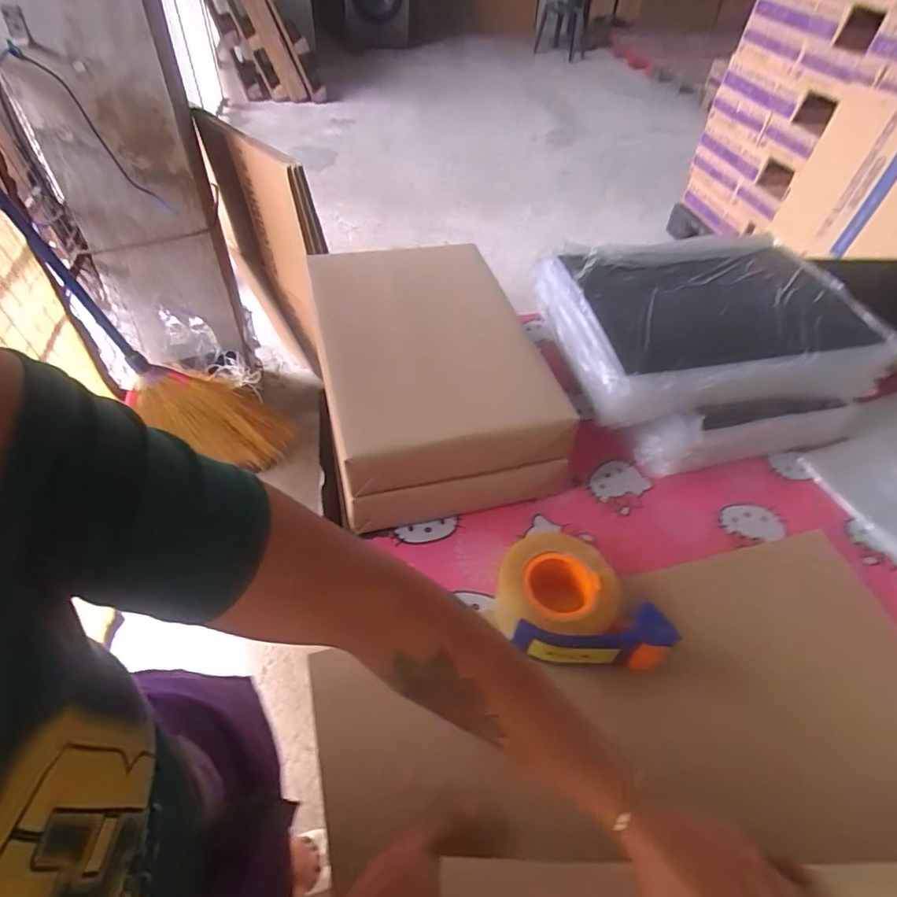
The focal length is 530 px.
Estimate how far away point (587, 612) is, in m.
0.51
